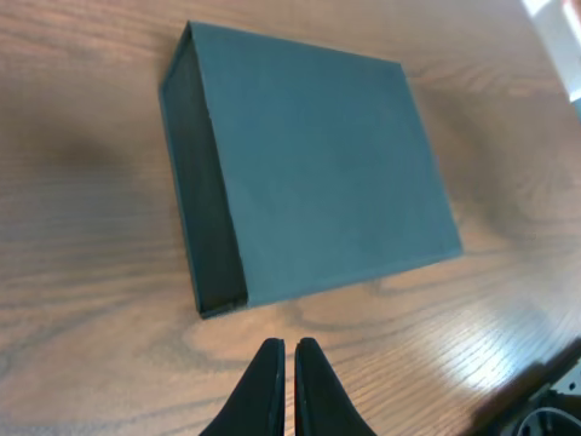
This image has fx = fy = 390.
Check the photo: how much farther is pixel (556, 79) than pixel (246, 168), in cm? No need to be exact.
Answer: That's about 58 cm.
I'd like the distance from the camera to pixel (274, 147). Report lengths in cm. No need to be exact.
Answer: Roughly 25 cm.
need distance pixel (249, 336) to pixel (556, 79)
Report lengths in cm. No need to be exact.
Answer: Estimated: 87 cm.
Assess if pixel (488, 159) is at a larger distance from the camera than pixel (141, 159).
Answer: Yes
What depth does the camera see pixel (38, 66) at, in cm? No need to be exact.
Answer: Estimated at 27 cm.
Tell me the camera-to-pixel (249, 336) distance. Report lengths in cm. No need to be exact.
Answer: I'd say 29 cm.
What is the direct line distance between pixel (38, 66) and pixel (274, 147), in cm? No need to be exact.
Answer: roughly 18 cm
